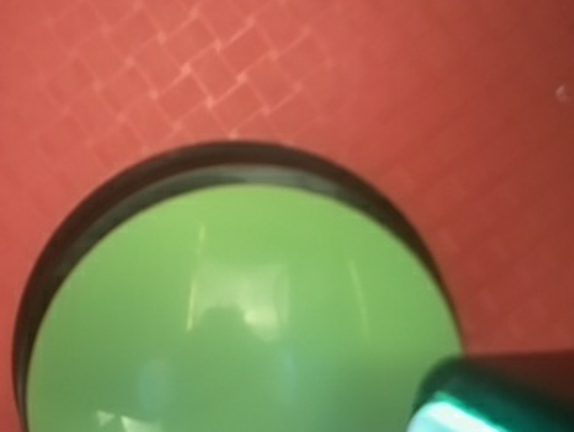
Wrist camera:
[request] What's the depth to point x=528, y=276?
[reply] approx. 0.135m
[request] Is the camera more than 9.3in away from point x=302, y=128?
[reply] no
